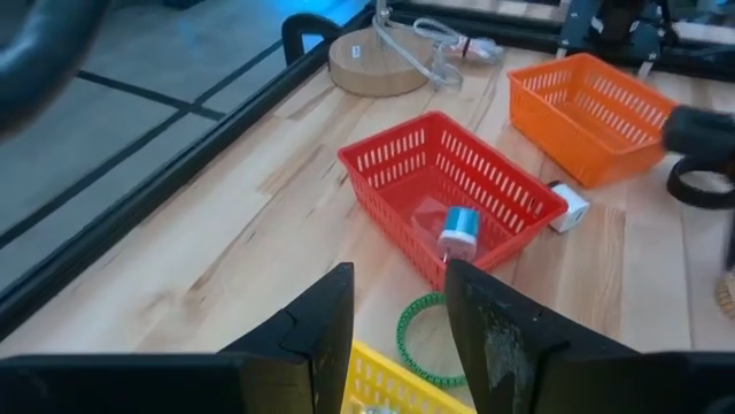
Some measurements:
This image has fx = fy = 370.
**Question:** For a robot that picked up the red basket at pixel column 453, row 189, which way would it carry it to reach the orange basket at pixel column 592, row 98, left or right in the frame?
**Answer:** right

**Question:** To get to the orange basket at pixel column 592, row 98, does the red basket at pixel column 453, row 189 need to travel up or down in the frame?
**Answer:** up

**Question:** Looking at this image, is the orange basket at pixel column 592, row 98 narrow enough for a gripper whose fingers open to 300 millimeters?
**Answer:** yep

